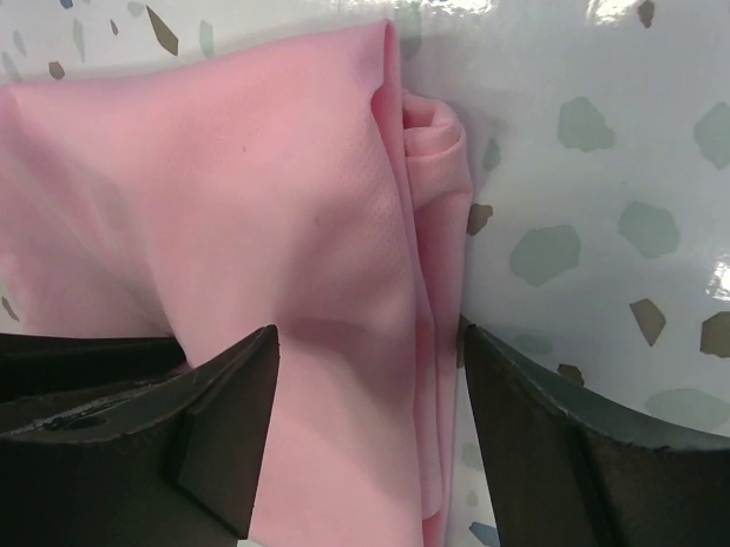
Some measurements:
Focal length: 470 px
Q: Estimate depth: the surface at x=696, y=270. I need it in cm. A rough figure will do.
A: 11 cm
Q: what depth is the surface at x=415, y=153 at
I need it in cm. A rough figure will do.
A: 12 cm
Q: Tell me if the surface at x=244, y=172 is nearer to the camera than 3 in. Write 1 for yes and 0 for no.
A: 0
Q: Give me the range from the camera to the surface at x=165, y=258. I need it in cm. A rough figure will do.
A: 18 cm
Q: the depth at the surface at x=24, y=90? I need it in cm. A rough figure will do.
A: 19 cm
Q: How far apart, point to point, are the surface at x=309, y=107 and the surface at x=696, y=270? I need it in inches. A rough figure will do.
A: 4 in
